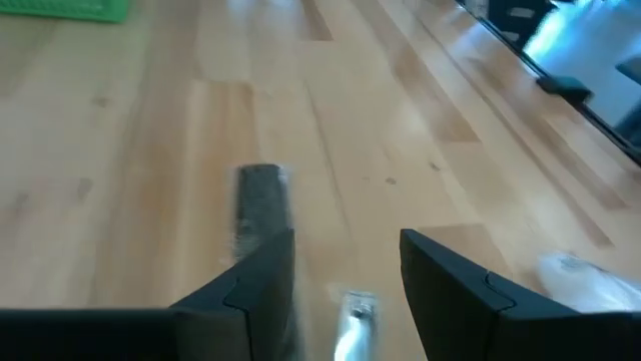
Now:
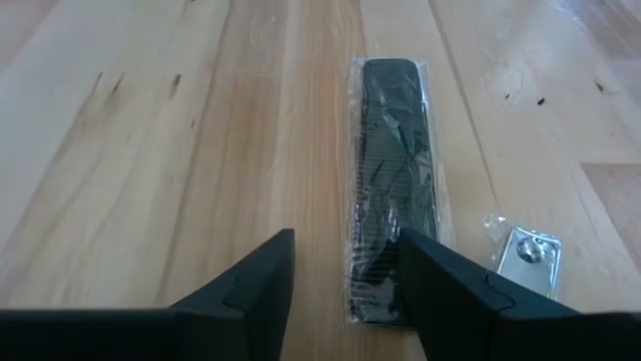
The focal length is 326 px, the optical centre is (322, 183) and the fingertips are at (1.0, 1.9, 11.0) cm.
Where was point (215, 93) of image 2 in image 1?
[125, 192]
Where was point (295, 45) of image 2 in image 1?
[197, 144]
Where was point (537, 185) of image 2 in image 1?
[385, 249]
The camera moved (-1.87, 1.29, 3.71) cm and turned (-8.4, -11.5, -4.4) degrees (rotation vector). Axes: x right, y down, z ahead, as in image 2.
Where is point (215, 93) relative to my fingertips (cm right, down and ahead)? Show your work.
Same point in image 1: (125, 192)
Lens distortion: small
Without the rotation = (125, 192) rotated by (8.4, 11.5, 4.4) degrees = (206, 134)
Disparity in y = 134 − 93 = 41 px
Pixels from centre = 134 − 183 = -49 px
Depth = (focal length × move down − pixels from centre × move ahead) ÷ disparity = (326 × 1.29 − (-49) × 3.71) ÷ 41 = (420.54 − (-181.79)) ÷ 41 = 602.33 ÷ 41 = 14.7 cm
Right of the camera = (x − centre x) × depth ÷ focal length = (215 − 322) × 14.7 ÷ 326 = -4.8 cm
Down from the camera = (y − centre y) × depth ÷ focal length = (93 − 183) × 14.7 ÷ 326 = -4.1 cm
Offset = (right, down, depth) − fingertips = (-4.8, -4.1, 14.7) − (1.0, 1.9, 11.0) = (-5.8, -6.0, 3.7) cm
Would closing now pinch that exact spot? no
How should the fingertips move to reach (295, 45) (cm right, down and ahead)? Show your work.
Same point in image 1: (197, 144)
Lens distortion: small
Without the rotation = (197, 144) rotated by (8.4, 11.5, 4.4) degrees = (270, 91)
Disparity in y = 91 − 45 = 46 px
Pixels from centre = 91 − 183 = -92 px
Depth = (focal length × move down − pixels from centre × move ahead) ÷ disparity = (326 × 1.29 − (-92) × 3.71) ÷ 46 = (420.54 − (-341.32)) ÷ 46 = 761.86 ÷ 46 = 16.6 cm
Right of the camera = (x − centre x) × depth ÷ focal length = (295 − 322) × 16.6 ÷ 326 = -1.4 cm
Down from the camera = (y − centre y) × depth ÷ focal length = (45 − 183) × 16.6 ÷ 326 = -7.0 cm
Offset = (right, down, depth) − fingertips = (-1.4, -7.0, 16.6) − (1.0, 1.9, 11.0) = (-2.4, -8.9, 5.6) cm
Would closing now pinch that exact spot? no
